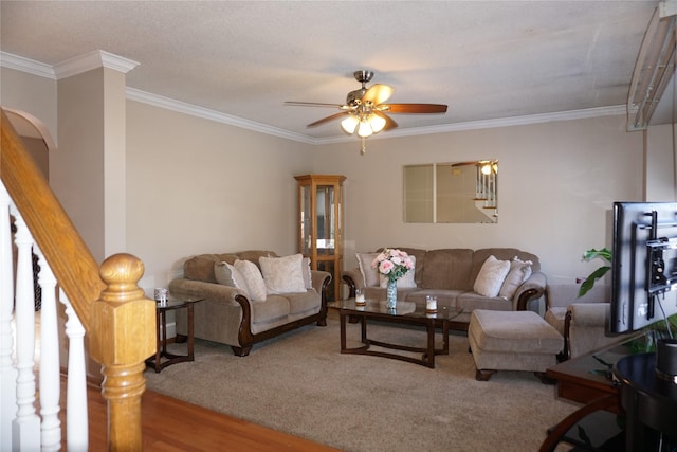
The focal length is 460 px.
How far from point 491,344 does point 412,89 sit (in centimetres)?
244

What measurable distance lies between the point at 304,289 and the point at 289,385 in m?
1.79

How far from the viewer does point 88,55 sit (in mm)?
3551

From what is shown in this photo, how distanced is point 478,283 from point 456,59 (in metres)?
2.65

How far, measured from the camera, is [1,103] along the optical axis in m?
3.57

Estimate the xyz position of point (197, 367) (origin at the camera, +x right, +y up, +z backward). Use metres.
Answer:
(-1.25, -1.25, -4.09)

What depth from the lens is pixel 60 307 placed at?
3.34m

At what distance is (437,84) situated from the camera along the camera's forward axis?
4293 millimetres

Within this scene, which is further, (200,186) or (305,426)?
(200,186)

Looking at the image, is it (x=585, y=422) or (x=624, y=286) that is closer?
(x=624, y=286)

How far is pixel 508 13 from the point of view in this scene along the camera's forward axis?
2807 mm

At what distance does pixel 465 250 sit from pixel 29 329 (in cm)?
542

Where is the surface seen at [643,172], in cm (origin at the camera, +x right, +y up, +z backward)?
(334, 59, -505)

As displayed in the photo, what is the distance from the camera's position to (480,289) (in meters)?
5.18

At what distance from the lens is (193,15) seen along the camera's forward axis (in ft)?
9.26

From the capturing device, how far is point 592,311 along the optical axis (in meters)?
3.46

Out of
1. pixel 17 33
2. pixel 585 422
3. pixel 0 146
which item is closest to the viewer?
pixel 0 146

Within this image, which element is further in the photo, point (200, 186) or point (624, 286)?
point (200, 186)

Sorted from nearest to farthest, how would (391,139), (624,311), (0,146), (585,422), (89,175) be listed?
(0,146) → (624,311) → (585,422) → (89,175) → (391,139)

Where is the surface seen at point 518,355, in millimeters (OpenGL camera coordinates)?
(1444, -1033, -3697)

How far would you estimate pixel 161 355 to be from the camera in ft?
14.0

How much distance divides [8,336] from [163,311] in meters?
3.15

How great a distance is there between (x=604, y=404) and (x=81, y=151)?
3912 mm
